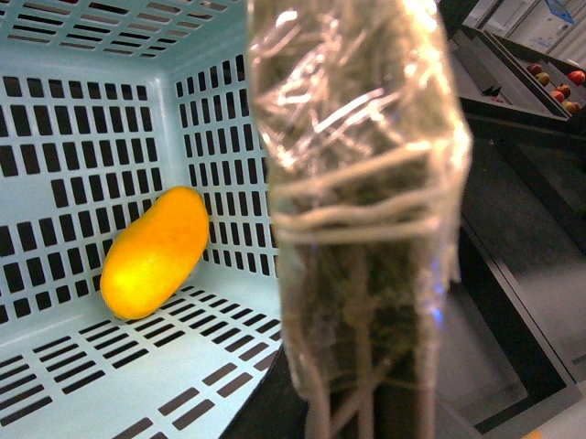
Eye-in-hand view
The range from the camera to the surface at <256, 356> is 0.25 meters.
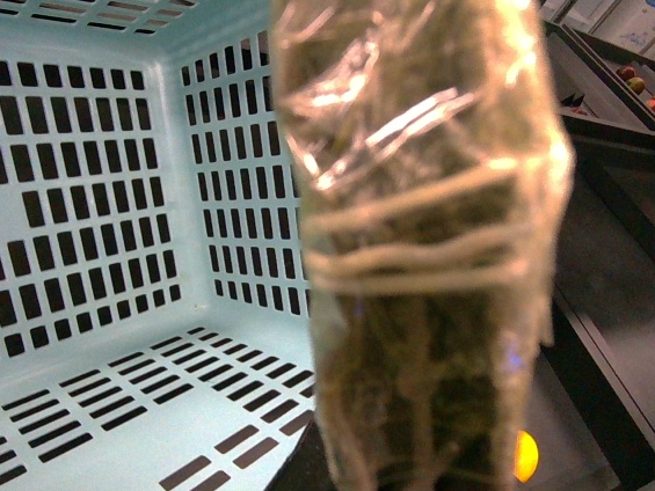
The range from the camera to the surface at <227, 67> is 0.27 meters.
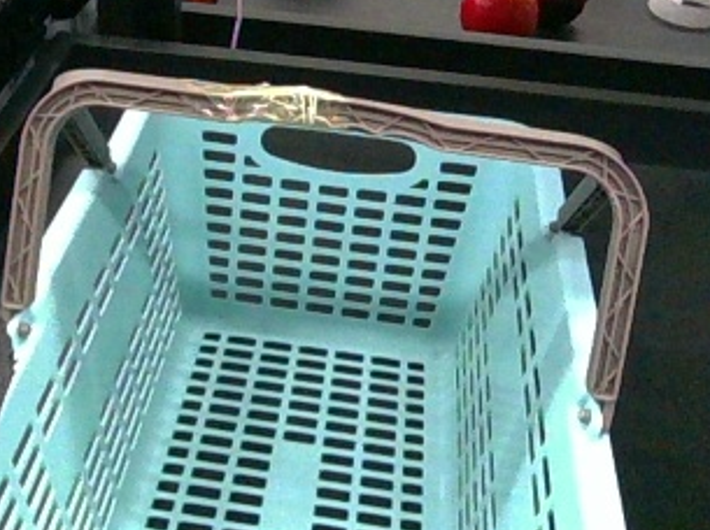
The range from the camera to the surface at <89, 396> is 0.53 meters.
